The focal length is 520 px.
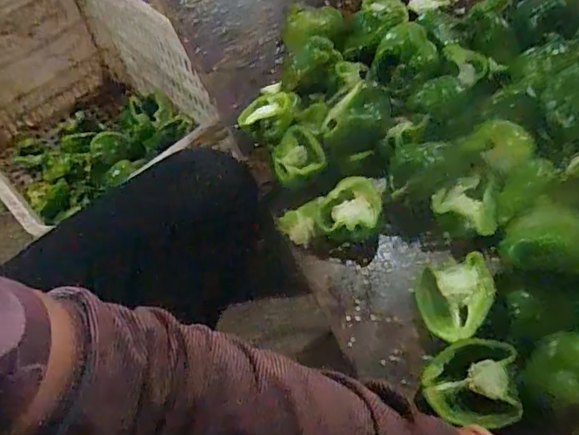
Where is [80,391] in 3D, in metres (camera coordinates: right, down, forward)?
(-0.099, 0.083, 0.245)

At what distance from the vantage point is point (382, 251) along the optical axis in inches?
18.60

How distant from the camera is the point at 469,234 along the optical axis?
0.458 m

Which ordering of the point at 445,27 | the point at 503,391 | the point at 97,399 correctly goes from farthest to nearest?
the point at 445,27
the point at 503,391
the point at 97,399

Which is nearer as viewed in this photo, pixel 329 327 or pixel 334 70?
pixel 329 327

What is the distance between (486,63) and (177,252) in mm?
380

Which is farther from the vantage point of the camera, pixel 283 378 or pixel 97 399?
pixel 283 378

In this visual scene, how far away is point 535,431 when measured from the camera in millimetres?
368

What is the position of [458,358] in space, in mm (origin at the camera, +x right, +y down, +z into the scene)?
(130, 108, 397)

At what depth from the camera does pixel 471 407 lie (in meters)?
0.387

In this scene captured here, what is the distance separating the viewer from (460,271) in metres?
0.429

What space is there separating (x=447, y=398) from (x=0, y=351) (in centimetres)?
31.2

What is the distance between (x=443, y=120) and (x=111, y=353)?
382 millimetres

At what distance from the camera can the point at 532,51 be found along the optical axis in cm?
52.4

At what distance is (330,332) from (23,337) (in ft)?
0.895

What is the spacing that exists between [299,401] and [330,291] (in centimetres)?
16.4

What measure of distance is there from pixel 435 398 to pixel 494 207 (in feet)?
0.580

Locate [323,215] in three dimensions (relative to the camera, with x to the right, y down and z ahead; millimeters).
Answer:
(32, -2, 476)

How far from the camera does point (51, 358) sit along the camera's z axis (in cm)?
23.1

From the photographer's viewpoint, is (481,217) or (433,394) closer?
(433,394)

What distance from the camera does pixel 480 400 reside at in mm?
387

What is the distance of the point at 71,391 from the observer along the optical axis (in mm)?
241

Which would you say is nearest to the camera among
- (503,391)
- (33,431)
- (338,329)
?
(33,431)
